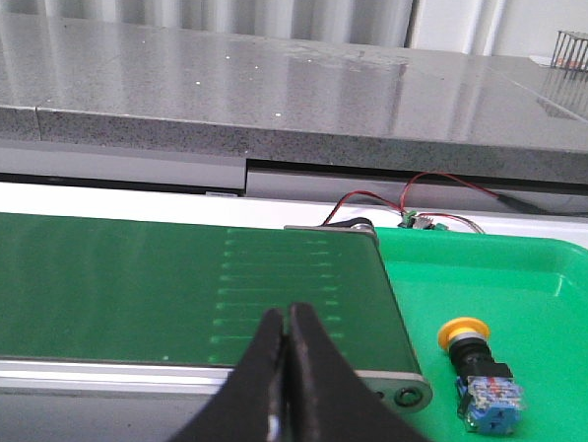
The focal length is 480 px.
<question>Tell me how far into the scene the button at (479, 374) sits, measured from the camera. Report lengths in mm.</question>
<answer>334 mm</answer>
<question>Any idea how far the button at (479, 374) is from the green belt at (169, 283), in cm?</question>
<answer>21.7 cm</answer>
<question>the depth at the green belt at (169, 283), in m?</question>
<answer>0.327 m</answer>
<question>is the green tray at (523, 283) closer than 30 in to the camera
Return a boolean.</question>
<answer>true</answer>
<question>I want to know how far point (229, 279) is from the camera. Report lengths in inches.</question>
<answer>13.3 in</answer>
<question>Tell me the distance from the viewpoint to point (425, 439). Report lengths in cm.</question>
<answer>6.5 cm</answer>
